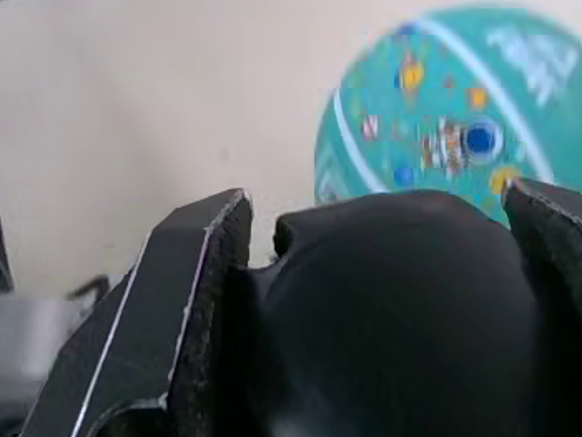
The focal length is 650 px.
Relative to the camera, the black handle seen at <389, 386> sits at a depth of seven centimetres.
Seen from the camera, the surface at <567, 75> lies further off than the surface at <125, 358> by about twenty-one centimetres.
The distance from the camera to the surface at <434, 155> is twenty-seven centimetres.
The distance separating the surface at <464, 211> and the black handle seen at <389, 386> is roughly three centimetres.
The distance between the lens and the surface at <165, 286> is seven centimetres.
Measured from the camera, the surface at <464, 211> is eight centimetres away.
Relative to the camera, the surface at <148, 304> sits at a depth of seven centimetres.
